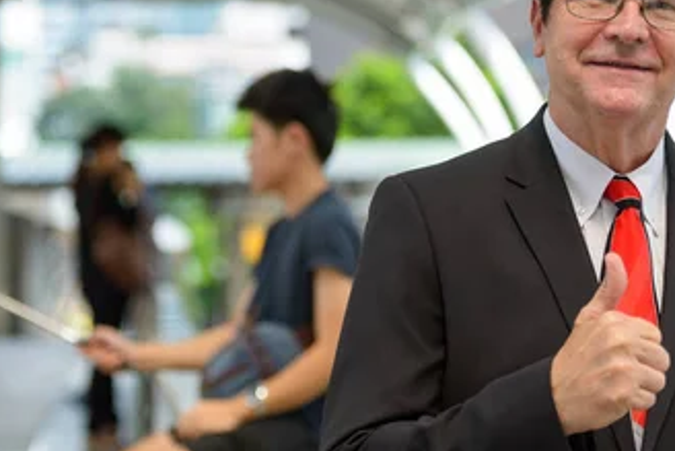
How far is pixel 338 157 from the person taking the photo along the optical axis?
3488cm

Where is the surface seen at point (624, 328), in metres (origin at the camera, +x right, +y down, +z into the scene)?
(0.25, 0.09, 1.61)

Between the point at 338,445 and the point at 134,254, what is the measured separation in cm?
823

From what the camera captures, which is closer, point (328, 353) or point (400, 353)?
point (400, 353)

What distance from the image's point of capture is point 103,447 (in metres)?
9.81

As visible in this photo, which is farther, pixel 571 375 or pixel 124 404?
pixel 124 404

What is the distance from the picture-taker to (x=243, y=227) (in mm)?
27376

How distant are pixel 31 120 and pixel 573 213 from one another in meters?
58.8

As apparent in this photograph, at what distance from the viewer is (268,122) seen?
174 inches

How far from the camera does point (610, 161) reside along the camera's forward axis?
188 centimetres

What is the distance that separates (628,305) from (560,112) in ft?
0.76

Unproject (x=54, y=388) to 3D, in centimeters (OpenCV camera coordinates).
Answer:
(-207, 119, 1317)

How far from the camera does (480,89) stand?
19.9m

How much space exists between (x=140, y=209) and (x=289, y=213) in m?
5.59

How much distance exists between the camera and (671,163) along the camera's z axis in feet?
6.34

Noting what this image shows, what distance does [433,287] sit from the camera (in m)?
1.79

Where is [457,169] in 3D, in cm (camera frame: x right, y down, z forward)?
(12, -6, 186)

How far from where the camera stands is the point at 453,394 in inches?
70.7

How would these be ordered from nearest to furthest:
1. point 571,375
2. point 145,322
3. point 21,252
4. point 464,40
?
1. point 571,375
2. point 145,322
3. point 464,40
4. point 21,252

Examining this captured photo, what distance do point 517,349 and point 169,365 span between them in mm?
3229

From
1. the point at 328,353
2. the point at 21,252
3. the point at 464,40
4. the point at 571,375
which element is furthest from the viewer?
the point at 21,252

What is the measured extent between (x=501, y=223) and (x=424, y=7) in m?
15.1

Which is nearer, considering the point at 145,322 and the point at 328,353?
the point at 328,353
